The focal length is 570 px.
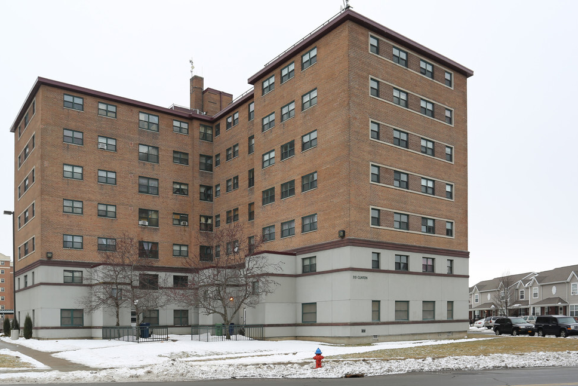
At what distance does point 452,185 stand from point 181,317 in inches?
1056

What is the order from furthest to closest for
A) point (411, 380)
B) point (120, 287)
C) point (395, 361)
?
point (120, 287) → point (395, 361) → point (411, 380)

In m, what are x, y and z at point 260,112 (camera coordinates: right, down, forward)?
(-2.42, -6.84, 48.75)

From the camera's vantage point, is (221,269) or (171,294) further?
(171,294)

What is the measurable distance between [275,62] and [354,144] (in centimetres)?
1175

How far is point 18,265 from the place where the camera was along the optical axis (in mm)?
56410

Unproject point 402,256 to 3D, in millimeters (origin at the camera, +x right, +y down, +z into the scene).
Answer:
(8037, 4524, 41263)

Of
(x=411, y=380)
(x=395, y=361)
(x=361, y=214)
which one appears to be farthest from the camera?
(x=361, y=214)

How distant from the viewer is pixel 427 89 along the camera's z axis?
45.3 meters

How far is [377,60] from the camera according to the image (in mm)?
41609

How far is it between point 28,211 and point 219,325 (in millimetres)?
24380

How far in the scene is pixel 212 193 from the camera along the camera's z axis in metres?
58.0

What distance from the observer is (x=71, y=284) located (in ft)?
157

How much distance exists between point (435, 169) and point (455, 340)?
517 inches

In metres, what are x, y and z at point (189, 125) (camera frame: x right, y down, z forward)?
(-10.09, -6.88, 57.82)

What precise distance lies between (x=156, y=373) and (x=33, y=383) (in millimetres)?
4181

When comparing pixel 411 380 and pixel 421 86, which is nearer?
pixel 411 380

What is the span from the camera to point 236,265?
42.3 metres

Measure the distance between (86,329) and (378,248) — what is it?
84.5 ft

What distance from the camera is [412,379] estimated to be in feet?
62.9

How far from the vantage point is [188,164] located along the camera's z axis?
57.1 metres

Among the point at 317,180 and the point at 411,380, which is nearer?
the point at 411,380

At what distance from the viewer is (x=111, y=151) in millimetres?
52032
